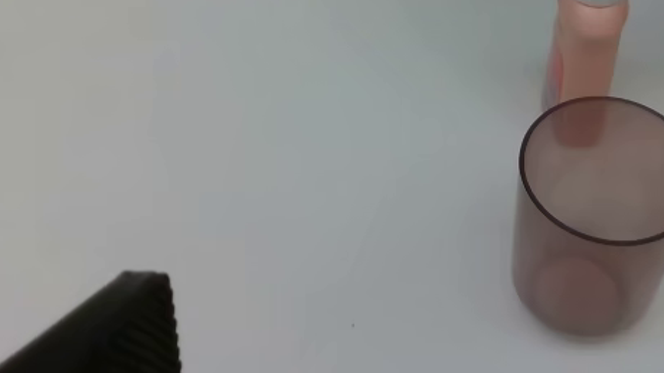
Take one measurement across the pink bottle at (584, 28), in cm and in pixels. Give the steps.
Physical size ≈ 3.2 cm
Edge pixels: (555, 25), (621, 33)
Size in the image = √((621 - 555)² + (33 - 25)²) = 66 px
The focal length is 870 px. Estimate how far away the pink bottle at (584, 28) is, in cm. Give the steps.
Depth = focal length × physical size / size in the image = 870 × 3.2 / 66 = 42.2 cm
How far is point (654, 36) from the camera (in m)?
0.52
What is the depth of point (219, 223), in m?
0.44
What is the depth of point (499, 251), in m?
0.43
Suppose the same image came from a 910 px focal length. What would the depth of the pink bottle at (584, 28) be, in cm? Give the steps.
Depth = focal length × physical size / size in the image = 910 × 3.2 / 66 = 44.1 cm
